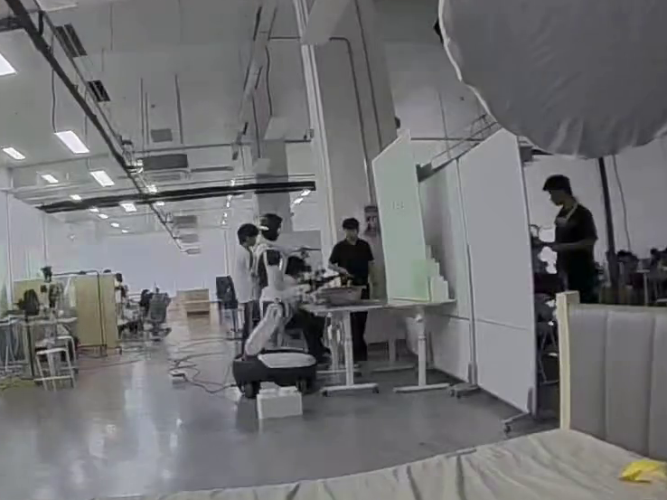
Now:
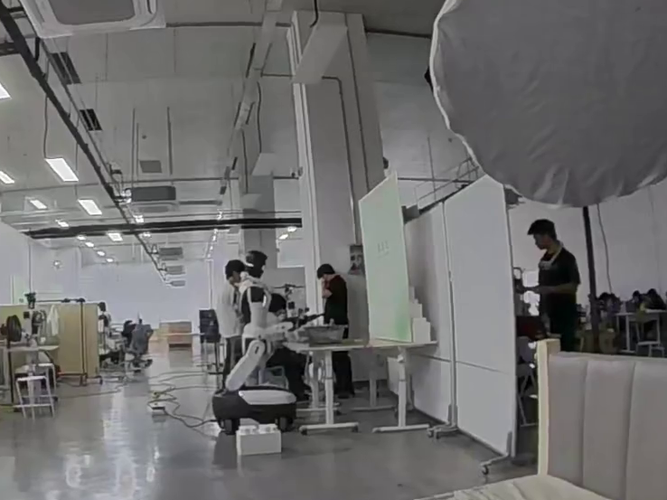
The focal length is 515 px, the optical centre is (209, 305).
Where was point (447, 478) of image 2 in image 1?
[469, 436]
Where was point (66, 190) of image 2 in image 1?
[77, 163]
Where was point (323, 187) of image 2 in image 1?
[335, 149]
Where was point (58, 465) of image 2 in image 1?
[81, 435]
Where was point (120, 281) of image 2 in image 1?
[136, 251]
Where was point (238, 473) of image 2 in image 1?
[260, 436]
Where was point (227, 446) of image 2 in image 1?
[248, 410]
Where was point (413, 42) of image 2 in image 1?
[421, 0]
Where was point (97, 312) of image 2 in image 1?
[113, 283]
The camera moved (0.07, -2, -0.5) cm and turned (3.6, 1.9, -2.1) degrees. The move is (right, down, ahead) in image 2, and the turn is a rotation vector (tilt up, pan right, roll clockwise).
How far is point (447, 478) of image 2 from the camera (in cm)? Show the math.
Same point in image 1: (469, 436)
Lens distortion: too large to triangulate
Estimated depth ~ 263.7 cm
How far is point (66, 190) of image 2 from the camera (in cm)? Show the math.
Same point in image 1: (77, 163)
Lens distortion: small
Corrected for the turn = (77, 163) rotated by (-3.6, -1.9, 2.1) degrees = (66, 191)
Shift in y = 191 - 190 = 1 px, too small to triangulate
Estimated depth ~ 792.4 cm
